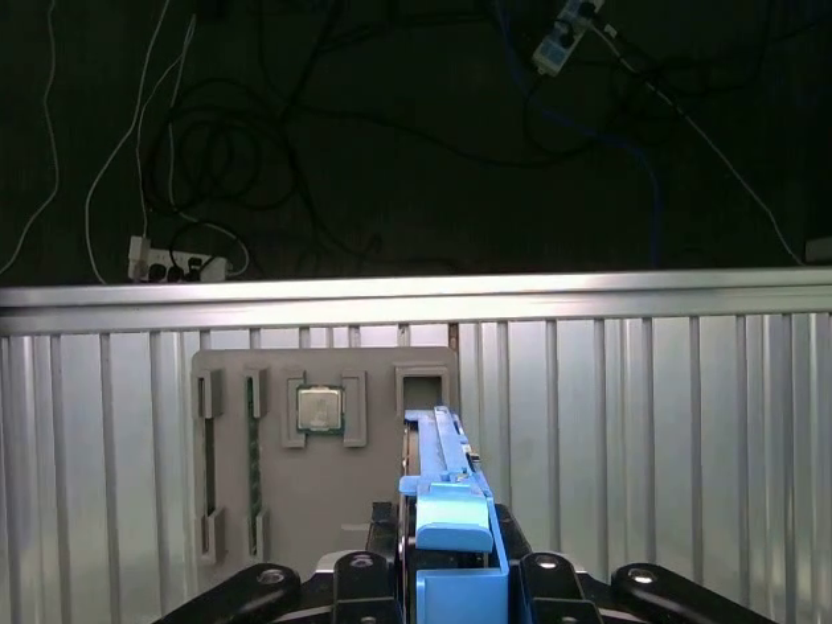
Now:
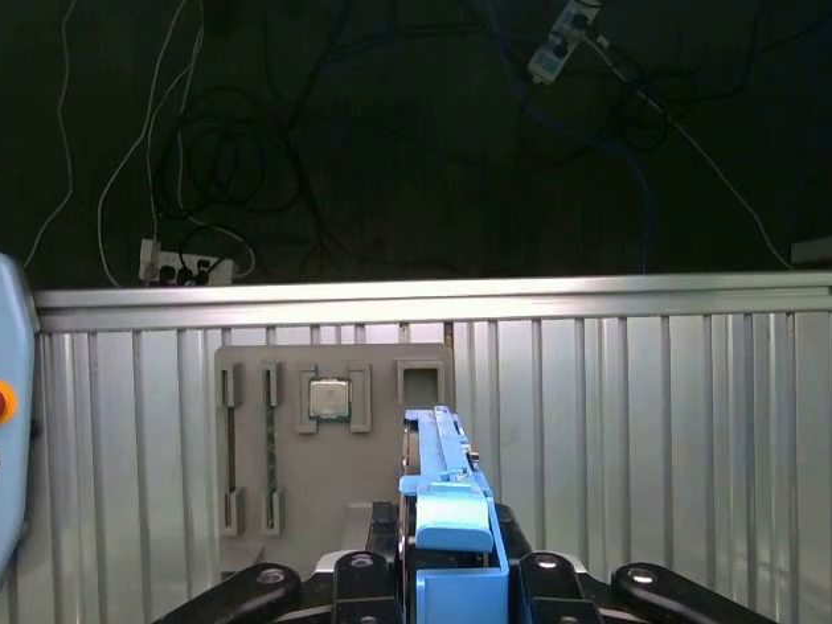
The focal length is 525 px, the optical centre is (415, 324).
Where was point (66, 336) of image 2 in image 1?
[26, 339]
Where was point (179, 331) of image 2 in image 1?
[152, 333]
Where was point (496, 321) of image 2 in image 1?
[506, 323]
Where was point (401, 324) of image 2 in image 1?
[400, 325]
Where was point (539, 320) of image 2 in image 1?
[554, 321]
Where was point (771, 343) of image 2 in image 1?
[813, 346]
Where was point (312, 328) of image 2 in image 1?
[301, 330]
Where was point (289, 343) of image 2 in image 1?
[275, 346]
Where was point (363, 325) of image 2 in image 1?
[357, 327]
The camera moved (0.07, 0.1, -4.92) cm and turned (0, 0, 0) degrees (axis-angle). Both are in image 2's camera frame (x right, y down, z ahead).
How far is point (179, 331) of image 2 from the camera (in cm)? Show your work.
In image 1: (152, 333)
Lens distortion: small
Without the rotation = (152, 333) rotated by (0, 0, 0) degrees = (152, 333)
Parallax in x = 152 - 179 = -27 px
Pixels from centre = 152 - 415 = -263 px
Depth = (focal length · move right - pixels from centre · move ahead) / parallax = (525 · 0.07 - (-263) · (-4.92)) / (-27) = (36.75 - 1293.96) / (-27) = -1257.21 / (-27) = 46.6 cm
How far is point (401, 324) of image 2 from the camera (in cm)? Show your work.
In image 1: (400, 325)
Lens distortion: small
Without the rotation = (400, 325) rotated by (0, 0, 0) degrees = (400, 325)
Parallax in x = 400 - 401 = -1 px, too small to triangulate
Depth by eye ≈ 47.0 cm
